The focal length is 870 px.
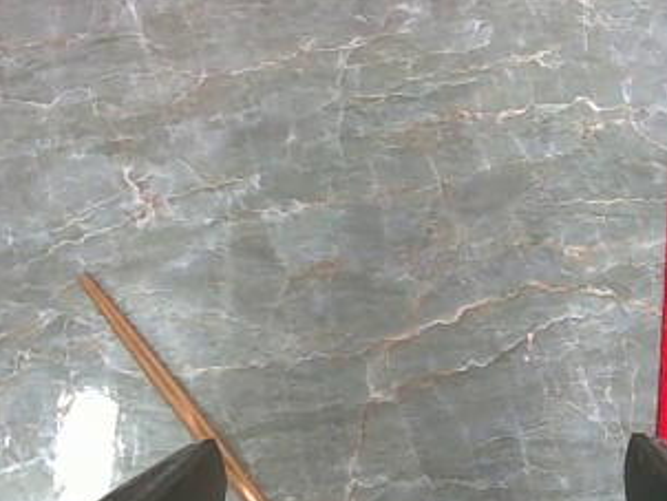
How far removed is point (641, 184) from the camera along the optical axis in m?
0.374

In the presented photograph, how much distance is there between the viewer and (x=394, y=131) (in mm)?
362

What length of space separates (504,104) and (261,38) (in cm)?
10.3

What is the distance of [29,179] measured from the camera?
338mm

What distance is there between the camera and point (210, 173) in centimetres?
34.8

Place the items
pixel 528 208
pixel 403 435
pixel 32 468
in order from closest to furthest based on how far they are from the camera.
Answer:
1. pixel 32 468
2. pixel 403 435
3. pixel 528 208

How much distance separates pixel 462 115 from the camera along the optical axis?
36.8cm

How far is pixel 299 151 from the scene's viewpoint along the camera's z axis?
1.164 ft

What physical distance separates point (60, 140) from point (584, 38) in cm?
22.1

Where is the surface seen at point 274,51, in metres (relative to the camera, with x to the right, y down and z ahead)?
(-0.022, -0.078, 0.360)

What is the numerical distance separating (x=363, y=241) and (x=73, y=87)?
0.404ft

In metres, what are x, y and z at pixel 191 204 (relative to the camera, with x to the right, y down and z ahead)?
(-0.054, -0.017, 0.345)

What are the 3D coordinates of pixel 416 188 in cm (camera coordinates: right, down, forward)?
(3.4, -2.5, 36.0)

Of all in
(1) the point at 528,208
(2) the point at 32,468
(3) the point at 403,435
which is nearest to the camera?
(2) the point at 32,468

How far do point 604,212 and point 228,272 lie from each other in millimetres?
162

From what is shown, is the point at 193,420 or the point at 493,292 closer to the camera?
the point at 193,420

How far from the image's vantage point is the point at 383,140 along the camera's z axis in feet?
1.184

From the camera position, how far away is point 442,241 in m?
0.357

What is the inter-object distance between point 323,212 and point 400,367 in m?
0.069

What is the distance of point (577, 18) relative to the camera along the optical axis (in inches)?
15.08

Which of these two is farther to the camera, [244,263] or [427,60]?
[427,60]

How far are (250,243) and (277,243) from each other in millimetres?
10

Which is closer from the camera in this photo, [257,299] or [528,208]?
[257,299]
